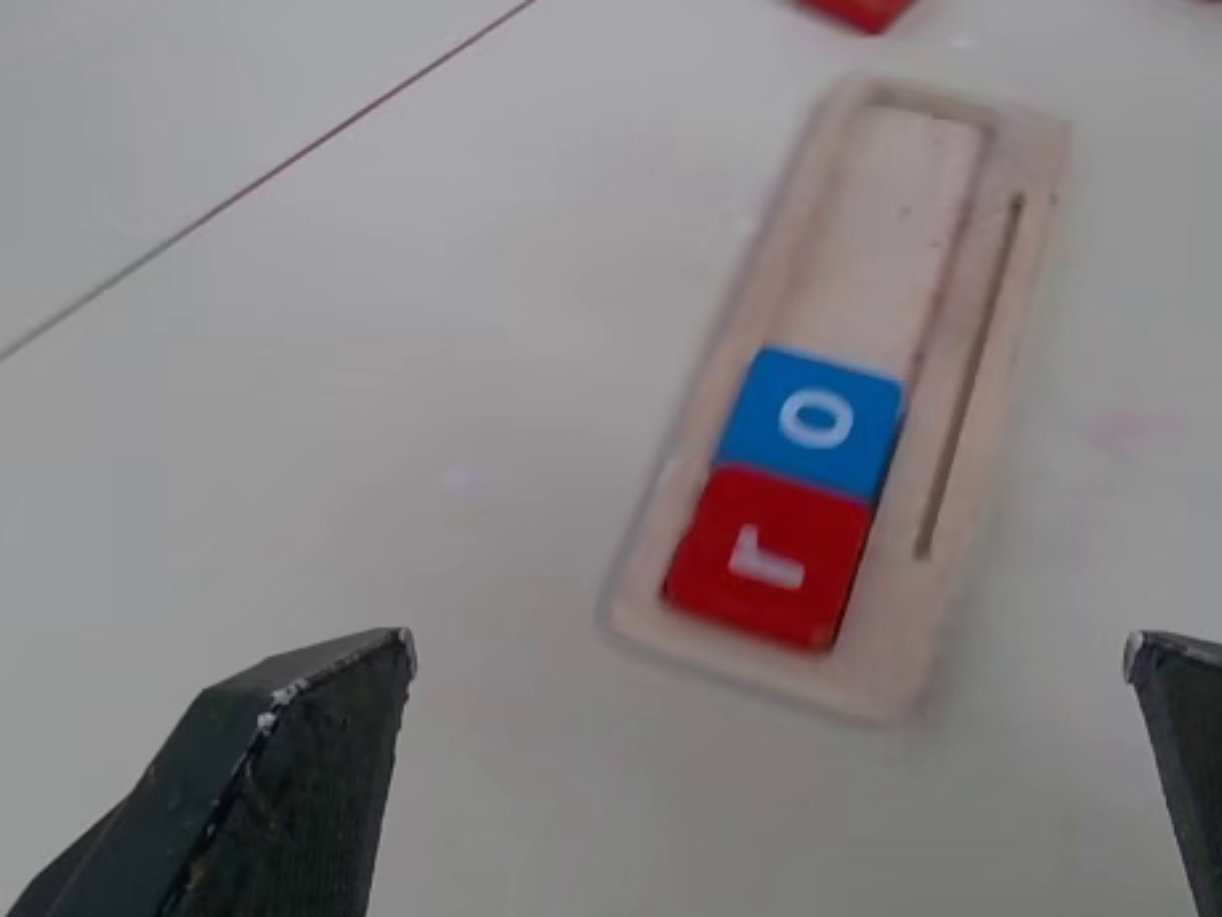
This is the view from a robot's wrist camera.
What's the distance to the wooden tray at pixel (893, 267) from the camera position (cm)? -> 21.5 centimetres
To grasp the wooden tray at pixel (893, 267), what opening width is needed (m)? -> 0.057 metres
